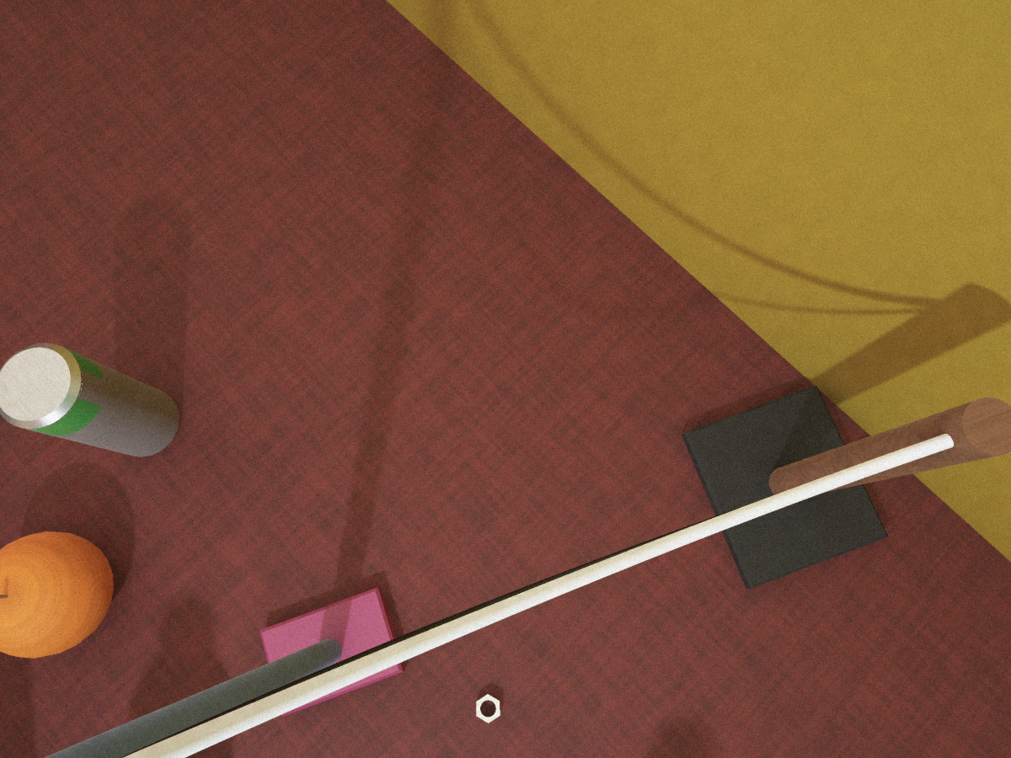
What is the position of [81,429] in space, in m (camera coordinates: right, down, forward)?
(-0.267, 0.032, 0.453)

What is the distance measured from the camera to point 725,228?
1.595ft

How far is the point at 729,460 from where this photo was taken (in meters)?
0.524

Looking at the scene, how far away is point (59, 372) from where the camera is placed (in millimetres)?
430

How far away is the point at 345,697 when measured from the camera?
507 millimetres

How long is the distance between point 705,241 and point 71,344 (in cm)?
50.0

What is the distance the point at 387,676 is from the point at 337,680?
30.2cm

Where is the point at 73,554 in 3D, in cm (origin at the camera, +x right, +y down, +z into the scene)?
(-28.9, 11.8, 48.2)

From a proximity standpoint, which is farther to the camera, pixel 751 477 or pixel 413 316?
pixel 413 316

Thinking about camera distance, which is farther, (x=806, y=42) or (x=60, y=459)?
(x=60, y=459)

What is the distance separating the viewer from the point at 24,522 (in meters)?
0.543

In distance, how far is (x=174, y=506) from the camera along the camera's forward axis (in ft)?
1.781

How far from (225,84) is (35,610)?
1.451 feet

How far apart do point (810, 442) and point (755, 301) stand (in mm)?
111

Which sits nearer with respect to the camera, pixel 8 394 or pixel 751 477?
pixel 8 394

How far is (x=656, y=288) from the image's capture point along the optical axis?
0.573 meters

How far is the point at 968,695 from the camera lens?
1.627 ft

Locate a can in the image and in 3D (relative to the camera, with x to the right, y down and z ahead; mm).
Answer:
(85,402), at (-256, 14, 438)
